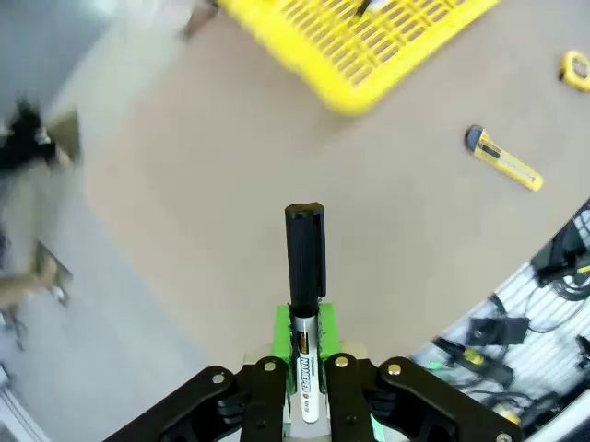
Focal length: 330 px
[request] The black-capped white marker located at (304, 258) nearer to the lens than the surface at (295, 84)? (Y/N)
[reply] Y
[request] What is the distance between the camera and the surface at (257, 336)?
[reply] 52.1 centimetres
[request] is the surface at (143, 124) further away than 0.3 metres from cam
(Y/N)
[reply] Y
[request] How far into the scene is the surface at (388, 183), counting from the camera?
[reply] 44.5 centimetres
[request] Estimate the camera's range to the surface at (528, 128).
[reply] 39.3 centimetres
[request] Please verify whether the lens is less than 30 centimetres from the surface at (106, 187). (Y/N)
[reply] N
